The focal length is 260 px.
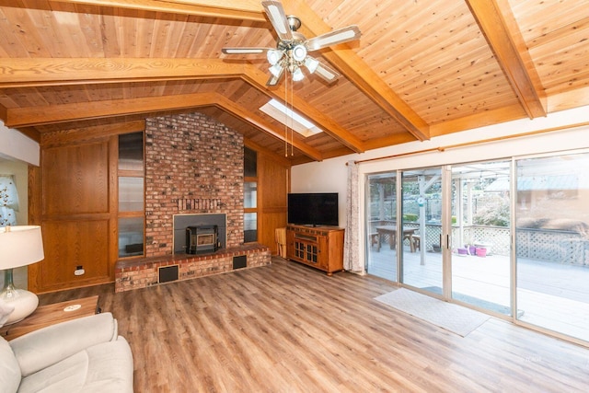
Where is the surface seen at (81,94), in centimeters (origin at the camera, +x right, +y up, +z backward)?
(-269, 129, -324)

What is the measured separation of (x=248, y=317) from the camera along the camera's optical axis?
3.38 meters

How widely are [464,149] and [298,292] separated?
10.9 ft

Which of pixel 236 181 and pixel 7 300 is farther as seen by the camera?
pixel 236 181

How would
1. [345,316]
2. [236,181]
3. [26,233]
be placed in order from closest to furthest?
[26,233]
[345,316]
[236,181]

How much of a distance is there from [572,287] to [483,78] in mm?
2651

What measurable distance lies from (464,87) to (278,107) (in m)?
3.00

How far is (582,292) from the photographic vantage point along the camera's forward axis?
9.59ft

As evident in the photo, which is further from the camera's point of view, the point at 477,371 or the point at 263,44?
the point at 263,44

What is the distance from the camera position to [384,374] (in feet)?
7.50

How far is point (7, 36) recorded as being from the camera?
6.70ft

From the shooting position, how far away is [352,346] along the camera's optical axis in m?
2.71

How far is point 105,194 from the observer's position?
15.5ft

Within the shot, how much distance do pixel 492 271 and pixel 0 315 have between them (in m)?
5.57

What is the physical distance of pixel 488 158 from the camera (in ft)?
11.2

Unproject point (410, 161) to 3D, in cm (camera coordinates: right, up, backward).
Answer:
(197, 59, -433)

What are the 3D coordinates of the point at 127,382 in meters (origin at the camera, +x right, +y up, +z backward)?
(-1.02, -1.14, -1.57)

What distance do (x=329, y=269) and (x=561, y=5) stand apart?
4.53 metres

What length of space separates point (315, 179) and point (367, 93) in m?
3.30

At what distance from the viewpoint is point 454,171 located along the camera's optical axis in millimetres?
3861

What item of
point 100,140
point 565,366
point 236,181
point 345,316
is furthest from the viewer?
point 236,181

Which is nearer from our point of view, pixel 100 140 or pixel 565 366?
pixel 565 366

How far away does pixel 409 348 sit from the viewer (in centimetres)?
267
